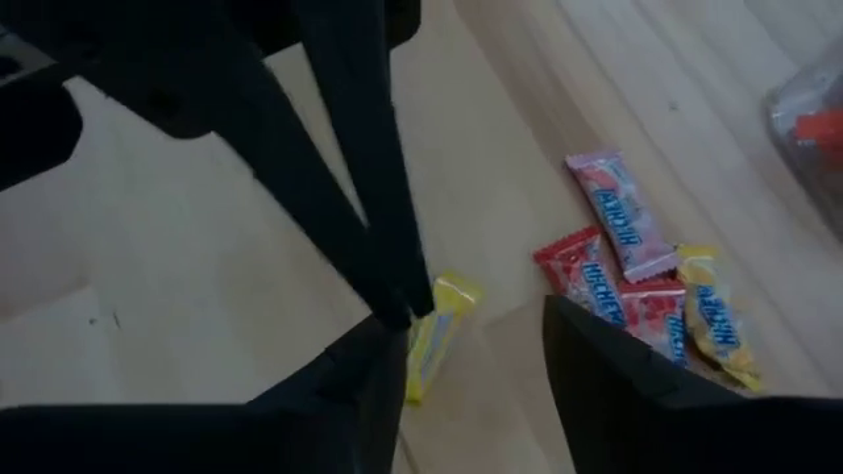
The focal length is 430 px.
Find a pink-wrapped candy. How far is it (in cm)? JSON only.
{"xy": [646, 252], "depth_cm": 17.8}
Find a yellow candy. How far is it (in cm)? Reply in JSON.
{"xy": [709, 314], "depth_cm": 16.7}
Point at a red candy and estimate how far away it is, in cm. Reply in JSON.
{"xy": [653, 298], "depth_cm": 17.4}
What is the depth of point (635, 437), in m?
0.06
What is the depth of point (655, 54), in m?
0.22
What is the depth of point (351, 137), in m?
0.07
